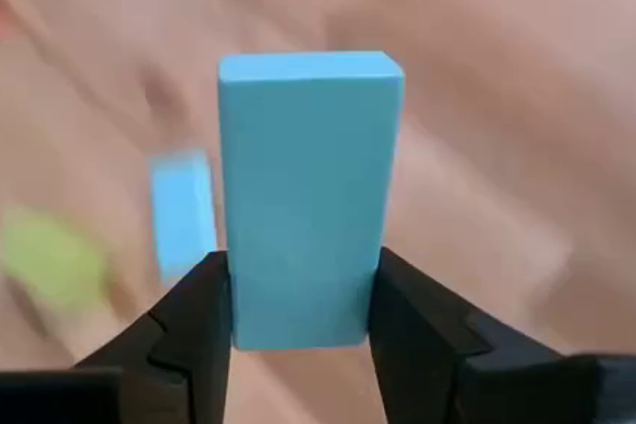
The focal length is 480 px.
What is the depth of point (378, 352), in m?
0.088
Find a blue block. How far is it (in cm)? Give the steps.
Pixel: (310, 104)
Edges: (226, 200), (386, 200)
Span in the image = 386 − 226 = 160 px
True span ≈ 2.8 cm
Distance = focal length × true span ÷ span in the image = 480 × 2.8 ÷ 160 = 8.4 cm
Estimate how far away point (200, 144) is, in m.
0.259
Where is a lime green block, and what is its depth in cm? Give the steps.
Pixel: (48, 254)
Edges: (1, 228), (102, 295)
Span in the image = √((102 − 1)² + (295 − 228)²) = 121 px
True span ≈ 7.1 cm
Distance = focal length × true span ÷ span in the image = 480 × 7.1 ÷ 121 = 28.2 cm
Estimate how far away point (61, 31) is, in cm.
30.8
